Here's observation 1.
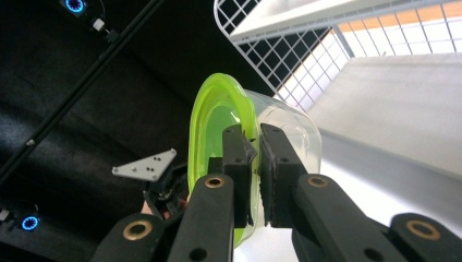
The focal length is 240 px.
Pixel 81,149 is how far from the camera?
1.094 meters
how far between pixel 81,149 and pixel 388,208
1.207 meters
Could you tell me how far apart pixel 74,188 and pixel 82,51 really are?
0.633 meters
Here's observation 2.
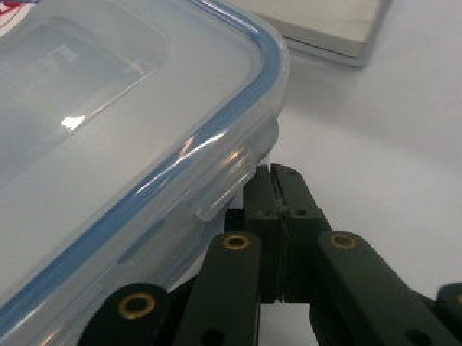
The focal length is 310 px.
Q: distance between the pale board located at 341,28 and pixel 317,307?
0.142 meters
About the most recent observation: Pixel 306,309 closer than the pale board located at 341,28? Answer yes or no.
yes
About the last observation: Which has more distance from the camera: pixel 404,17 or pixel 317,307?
pixel 404,17
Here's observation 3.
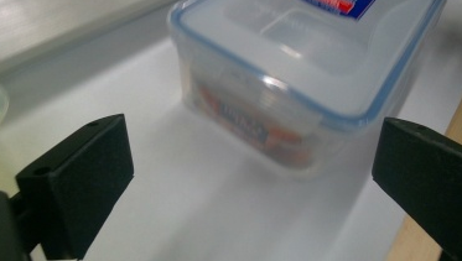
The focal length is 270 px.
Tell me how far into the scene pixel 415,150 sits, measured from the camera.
0.079 meters
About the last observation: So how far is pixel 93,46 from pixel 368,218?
0.246 meters
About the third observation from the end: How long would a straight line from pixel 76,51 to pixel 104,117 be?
0.301 meters
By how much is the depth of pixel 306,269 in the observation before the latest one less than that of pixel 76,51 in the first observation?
0.940 meters
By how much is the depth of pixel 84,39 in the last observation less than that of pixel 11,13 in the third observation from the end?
0.689 meters
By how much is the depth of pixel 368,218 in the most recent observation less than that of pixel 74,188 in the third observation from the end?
0.962 meters
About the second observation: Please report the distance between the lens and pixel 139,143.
0.149 meters
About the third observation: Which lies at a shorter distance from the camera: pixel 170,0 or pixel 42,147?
pixel 42,147
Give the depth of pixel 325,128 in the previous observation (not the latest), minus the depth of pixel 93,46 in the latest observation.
-0.080 meters
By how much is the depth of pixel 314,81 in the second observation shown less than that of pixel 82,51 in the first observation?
0.859 meters
